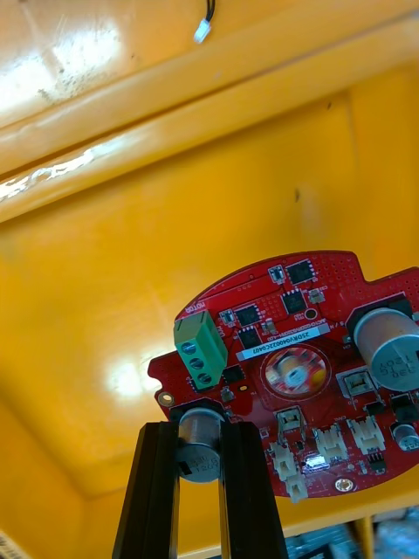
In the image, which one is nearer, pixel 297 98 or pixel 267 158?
pixel 297 98

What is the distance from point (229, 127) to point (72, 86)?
102mm

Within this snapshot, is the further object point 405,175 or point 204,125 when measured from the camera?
point 405,175

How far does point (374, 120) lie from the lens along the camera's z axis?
0.644 feet

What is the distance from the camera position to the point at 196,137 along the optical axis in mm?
134

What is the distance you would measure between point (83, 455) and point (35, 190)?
261 millimetres

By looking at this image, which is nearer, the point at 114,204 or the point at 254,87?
the point at 254,87

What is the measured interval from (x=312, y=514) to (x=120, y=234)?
243mm

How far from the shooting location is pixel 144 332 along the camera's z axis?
250 mm

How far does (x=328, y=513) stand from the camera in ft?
0.800

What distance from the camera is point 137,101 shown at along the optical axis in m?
0.128

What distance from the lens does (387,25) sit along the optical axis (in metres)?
0.122

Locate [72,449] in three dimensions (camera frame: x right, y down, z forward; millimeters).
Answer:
(-114, 158, 301)

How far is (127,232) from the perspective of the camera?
0.712ft

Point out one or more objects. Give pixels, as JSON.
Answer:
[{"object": "board", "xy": [296, 367]}]

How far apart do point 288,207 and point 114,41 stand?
0.435 ft

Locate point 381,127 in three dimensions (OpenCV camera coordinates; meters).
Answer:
(0.106, -0.084, 0.198)

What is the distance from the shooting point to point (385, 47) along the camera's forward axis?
0.410 feet
